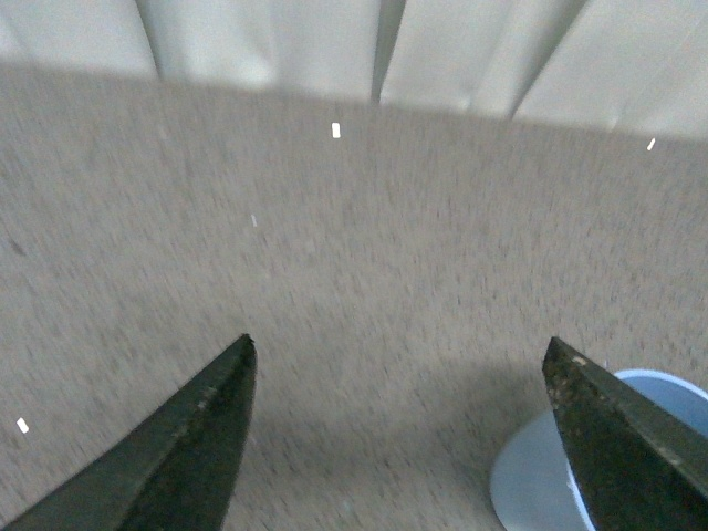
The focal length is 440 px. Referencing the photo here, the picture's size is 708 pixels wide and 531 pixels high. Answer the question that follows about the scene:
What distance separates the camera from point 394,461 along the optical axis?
25.1 centimetres

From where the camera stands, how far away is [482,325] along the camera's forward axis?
0.989 feet

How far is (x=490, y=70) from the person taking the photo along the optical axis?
0.367m

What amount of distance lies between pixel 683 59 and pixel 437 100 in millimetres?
187

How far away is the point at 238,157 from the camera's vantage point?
348 millimetres

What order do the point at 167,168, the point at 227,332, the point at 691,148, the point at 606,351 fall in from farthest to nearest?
the point at 691,148 → the point at 167,168 → the point at 606,351 → the point at 227,332

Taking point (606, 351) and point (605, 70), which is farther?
point (605, 70)

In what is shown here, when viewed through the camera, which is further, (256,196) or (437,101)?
(437,101)

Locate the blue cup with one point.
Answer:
[530,489]

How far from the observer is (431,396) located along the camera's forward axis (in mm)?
272

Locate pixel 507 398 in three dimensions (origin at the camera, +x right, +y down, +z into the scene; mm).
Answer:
(97, 80, 278)

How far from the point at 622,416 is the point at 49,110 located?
0.425 m

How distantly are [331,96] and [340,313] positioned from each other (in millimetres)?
212

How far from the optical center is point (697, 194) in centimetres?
39.6

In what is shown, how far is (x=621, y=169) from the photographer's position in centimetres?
40.0

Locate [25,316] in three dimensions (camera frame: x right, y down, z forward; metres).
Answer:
(-0.198, 0.027, 0.264)

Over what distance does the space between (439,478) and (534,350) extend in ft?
0.356

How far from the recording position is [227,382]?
8.2 centimetres
